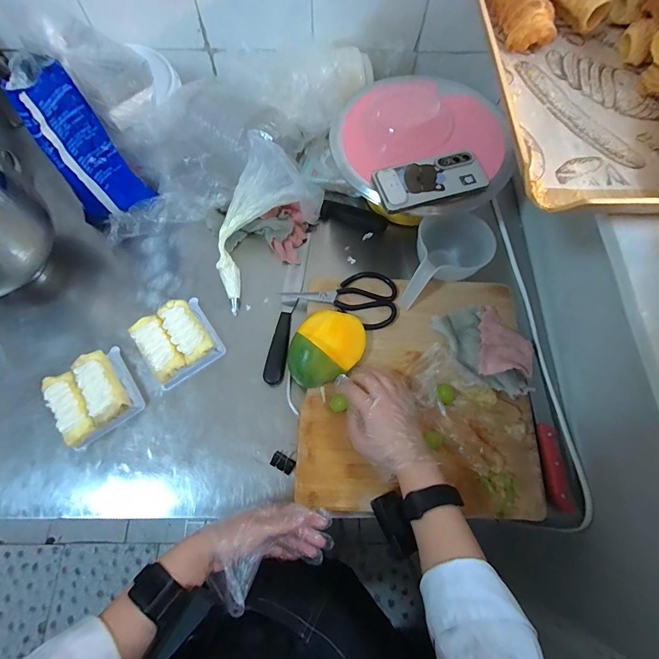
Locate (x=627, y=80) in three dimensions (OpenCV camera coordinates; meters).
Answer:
(0.323, -0.269, 0.394)

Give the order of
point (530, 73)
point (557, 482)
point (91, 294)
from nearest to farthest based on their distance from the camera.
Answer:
point (530, 73) → point (557, 482) → point (91, 294)

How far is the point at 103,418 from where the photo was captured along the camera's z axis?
50.9 cm

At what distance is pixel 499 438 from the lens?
0.521 meters

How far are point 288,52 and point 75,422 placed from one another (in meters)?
0.734

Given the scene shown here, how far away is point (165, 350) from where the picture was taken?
0.541 metres

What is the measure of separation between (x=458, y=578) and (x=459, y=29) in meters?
0.830

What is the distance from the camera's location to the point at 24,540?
113.4 centimetres

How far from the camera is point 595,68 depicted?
0.401 meters

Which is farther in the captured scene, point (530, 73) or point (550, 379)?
point (550, 379)

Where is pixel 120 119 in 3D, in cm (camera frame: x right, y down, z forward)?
(-32.8, -32.9, 57.0)

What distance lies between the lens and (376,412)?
464mm

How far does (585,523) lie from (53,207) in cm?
111.8

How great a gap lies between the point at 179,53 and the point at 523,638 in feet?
3.193

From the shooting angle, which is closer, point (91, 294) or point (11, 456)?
point (11, 456)

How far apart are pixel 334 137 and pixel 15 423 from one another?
25.88 inches

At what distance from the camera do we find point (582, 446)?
1.687 feet

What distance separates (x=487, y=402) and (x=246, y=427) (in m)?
0.355

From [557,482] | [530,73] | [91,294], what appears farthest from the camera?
[91,294]

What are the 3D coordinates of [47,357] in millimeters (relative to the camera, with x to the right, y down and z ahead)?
(-444, 45, 574)

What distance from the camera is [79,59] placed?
1.735 ft

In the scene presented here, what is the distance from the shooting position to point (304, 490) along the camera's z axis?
0.496m

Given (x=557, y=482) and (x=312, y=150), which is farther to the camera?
(x=312, y=150)
